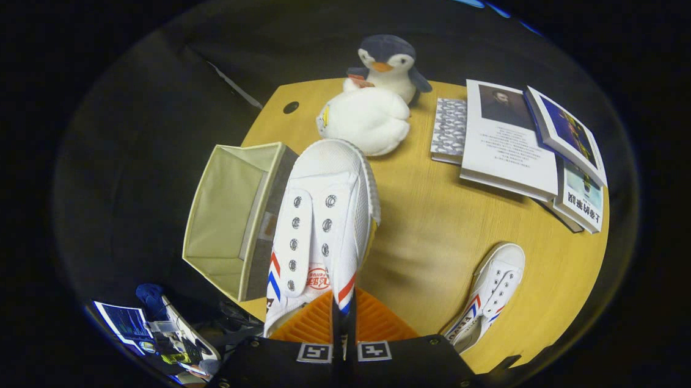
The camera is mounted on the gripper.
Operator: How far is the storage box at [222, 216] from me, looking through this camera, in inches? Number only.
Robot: 14.8
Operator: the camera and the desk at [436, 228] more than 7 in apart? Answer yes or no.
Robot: yes
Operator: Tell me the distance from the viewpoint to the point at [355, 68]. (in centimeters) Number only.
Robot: 33.4
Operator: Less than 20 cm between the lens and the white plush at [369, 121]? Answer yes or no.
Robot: no
